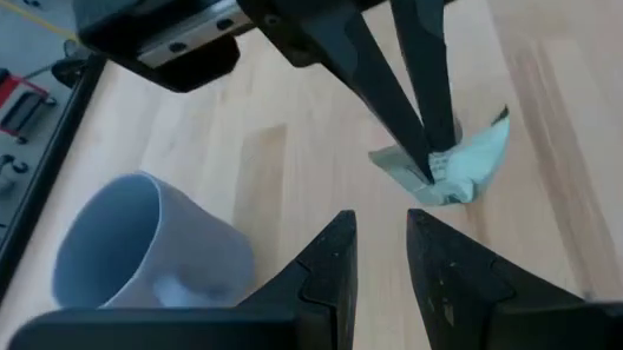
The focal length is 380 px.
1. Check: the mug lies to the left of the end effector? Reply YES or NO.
YES
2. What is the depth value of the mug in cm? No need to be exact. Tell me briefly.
It's roughly 20cm from the lens.
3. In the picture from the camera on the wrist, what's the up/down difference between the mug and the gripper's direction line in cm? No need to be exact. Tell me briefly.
That's 6cm down, gripper frame.
